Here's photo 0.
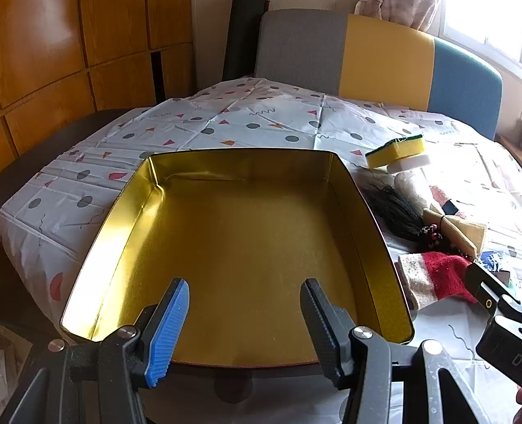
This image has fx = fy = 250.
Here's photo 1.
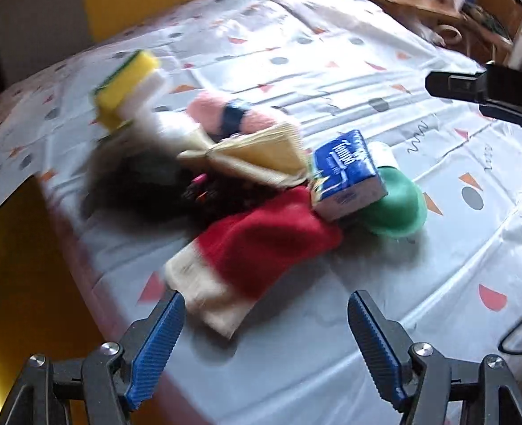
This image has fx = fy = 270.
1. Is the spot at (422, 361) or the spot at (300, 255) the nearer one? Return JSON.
{"value": "spot at (422, 361)"}
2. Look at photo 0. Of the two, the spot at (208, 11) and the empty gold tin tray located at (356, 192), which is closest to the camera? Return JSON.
{"value": "empty gold tin tray located at (356, 192)"}
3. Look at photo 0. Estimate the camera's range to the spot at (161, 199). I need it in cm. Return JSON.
{"value_cm": 33.2}
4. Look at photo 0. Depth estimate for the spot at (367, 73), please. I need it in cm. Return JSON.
{"value_cm": 81.6}
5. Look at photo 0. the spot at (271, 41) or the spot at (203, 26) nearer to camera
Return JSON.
{"value": "spot at (271, 41)"}
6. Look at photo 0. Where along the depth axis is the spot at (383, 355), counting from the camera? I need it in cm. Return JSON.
{"value_cm": 6.2}
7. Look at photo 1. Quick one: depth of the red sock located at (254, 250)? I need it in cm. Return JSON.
{"value_cm": 16.7}
